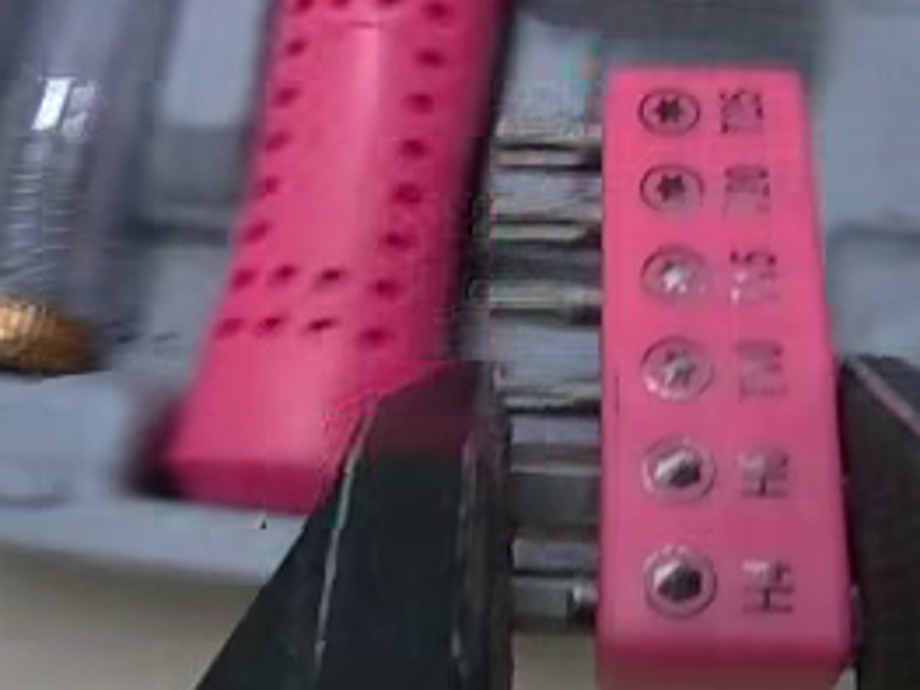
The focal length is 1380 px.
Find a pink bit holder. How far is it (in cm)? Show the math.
Position in the image: (722, 383)
Opposite edges: (603, 380), (834, 380)
Size in the image = 834 − 603 = 231 px
Actual size ≈ 1.6 cm
Depth = focal length × actual size / size in the image = 1380 × 1.6 / 231 = 9.6 cm
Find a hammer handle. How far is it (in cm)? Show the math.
Position in the image: (355, 43)
Opposite edges: (275, 12), (496, 65)
Size in the image = √((496 − 275)² + (65 − 12)²) = 227 px
Actual size ≈ 2.2 cm
Depth = focal length × actual size / size in the image = 1380 × 2.2 / 227 = 13.4 cm
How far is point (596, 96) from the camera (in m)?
0.13
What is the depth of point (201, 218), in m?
0.14
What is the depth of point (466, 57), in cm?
13.0
